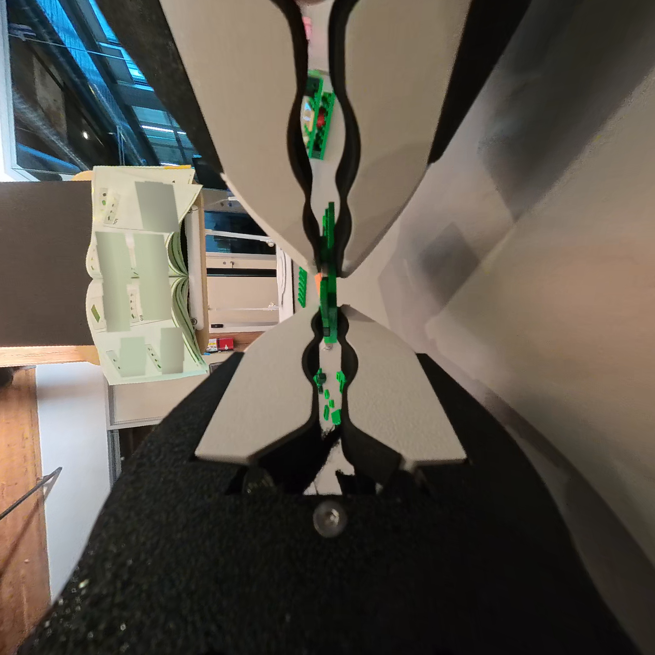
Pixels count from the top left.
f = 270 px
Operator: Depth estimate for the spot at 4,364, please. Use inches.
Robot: 81.2 in from the camera.
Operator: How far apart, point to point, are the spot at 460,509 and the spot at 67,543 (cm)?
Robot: 506.4 cm
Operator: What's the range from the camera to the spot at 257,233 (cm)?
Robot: Somewhere near 387.8 cm.
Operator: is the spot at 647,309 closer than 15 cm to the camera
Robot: Yes.
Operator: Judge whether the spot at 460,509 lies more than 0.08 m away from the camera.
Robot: No.
